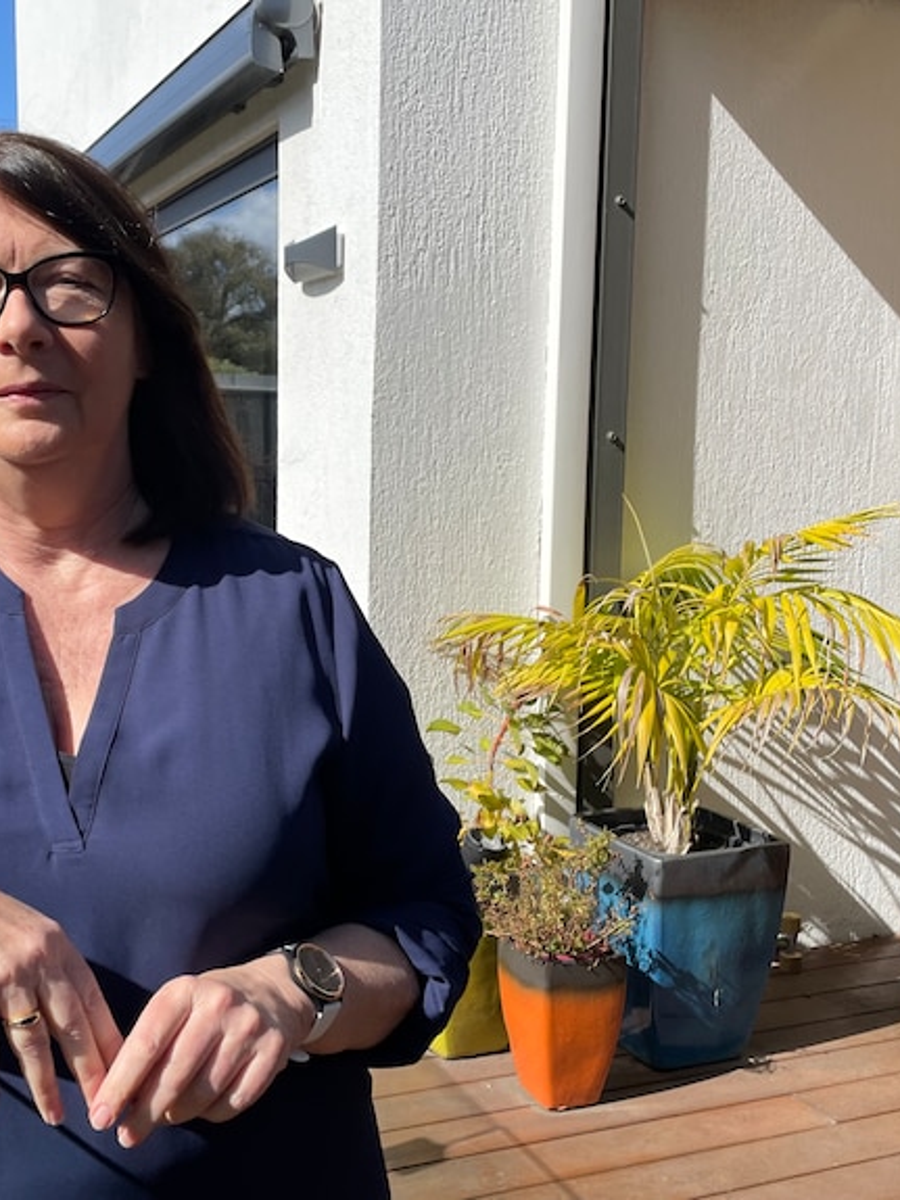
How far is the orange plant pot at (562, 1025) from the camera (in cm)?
276.2
